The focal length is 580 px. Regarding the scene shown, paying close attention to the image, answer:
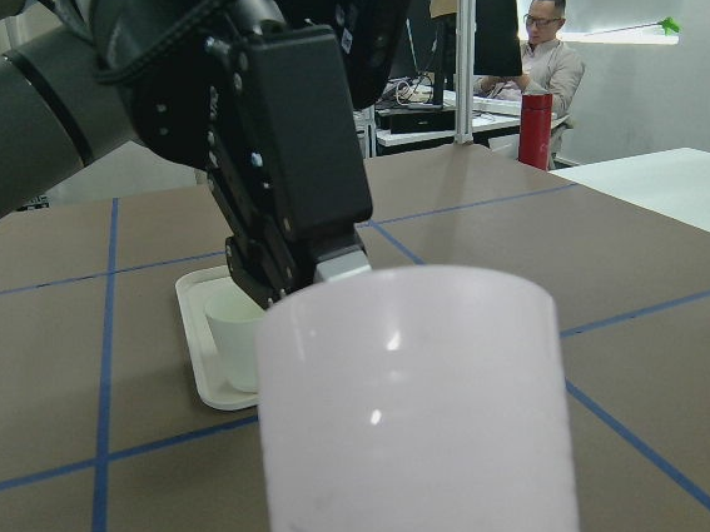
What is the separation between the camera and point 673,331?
0.59 m

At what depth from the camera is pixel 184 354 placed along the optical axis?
611 millimetres

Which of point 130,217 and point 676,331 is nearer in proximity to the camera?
point 676,331

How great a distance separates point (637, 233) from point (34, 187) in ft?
2.52

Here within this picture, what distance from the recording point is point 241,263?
0.972 ft

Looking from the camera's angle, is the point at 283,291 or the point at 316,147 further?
the point at 283,291

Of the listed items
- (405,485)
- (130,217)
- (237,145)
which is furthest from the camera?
(130,217)

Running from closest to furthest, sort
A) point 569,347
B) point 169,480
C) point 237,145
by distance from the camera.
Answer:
point 237,145 < point 169,480 < point 569,347

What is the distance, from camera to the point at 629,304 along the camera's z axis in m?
0.64

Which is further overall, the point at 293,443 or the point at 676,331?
the point at 676,331

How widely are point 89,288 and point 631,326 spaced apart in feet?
2.19

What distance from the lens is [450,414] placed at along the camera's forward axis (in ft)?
0.42

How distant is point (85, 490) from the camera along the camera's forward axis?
0.44 m

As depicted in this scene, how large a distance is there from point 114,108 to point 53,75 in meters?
0.03

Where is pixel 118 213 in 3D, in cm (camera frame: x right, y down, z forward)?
(-43.6, -9.7, 106.7)

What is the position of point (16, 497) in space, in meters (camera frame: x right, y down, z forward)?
(-0.259, 0.177, 0.439)

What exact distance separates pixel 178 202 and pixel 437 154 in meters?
0.57

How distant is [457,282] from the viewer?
13.5cm

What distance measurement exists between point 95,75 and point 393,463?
0.23m

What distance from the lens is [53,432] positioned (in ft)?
1.67

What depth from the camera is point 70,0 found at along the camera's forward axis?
287 mm

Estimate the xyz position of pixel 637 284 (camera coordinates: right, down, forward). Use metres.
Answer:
(0.335, 0.022, 0.685)

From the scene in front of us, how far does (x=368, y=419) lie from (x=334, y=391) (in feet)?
0.03
